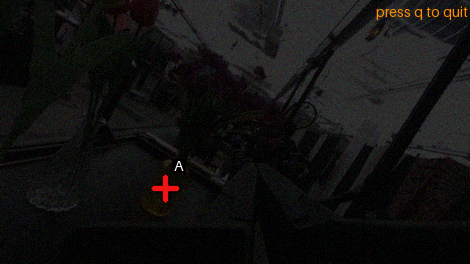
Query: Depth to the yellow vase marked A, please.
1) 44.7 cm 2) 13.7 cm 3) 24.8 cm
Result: 1
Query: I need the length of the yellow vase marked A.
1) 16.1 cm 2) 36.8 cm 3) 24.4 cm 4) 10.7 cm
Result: 4
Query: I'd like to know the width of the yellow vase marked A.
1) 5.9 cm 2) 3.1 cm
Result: 1
